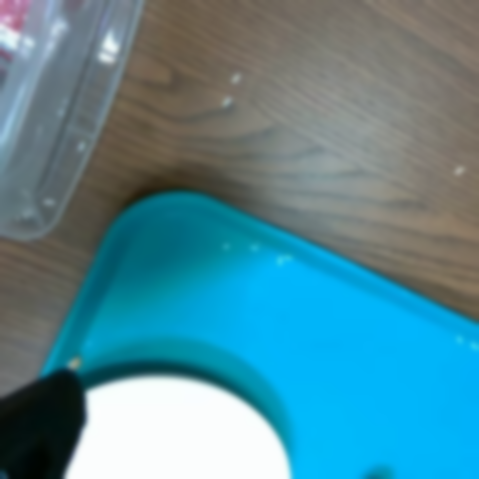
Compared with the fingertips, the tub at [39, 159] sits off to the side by 142 millimetres left.
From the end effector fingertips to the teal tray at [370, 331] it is 226 millimetres.
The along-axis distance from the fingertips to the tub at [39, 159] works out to 167 millimetres.
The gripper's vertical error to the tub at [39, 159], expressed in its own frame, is 7 millimetres up.
